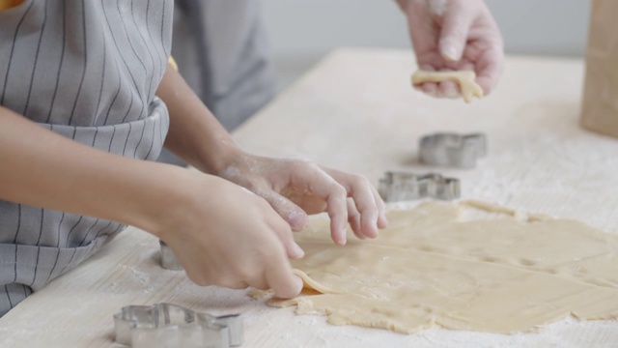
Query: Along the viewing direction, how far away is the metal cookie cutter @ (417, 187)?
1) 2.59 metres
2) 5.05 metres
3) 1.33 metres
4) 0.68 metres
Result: 3
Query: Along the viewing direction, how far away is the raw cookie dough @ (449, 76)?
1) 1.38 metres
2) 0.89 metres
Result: 1
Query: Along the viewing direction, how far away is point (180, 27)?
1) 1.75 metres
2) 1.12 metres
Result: 1
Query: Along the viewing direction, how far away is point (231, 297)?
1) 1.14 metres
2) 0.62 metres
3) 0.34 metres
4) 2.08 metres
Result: 1
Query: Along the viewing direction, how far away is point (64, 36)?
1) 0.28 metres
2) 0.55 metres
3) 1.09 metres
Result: 3
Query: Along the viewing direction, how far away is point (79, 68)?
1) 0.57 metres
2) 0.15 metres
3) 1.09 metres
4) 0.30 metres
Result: 3
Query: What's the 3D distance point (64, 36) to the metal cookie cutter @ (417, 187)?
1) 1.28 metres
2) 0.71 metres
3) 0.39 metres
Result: 3
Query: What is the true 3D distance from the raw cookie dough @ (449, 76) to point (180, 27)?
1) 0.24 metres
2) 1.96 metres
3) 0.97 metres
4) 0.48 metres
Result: 4
